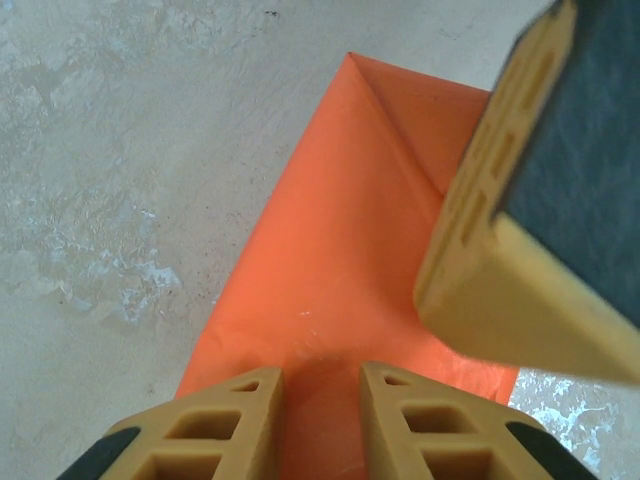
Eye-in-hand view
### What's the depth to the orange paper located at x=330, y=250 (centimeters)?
10 centimeters.

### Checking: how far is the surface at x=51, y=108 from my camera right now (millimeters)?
Roughly 281 millimeters from the viewpoint.

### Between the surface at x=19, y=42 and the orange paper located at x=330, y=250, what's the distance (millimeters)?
338 millimeters or so.

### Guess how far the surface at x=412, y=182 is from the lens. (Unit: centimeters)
Depth: 10 centimeters.

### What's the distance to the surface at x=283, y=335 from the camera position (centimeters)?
Approximately 9 centimeters.

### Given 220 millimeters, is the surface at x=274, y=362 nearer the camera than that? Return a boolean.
True

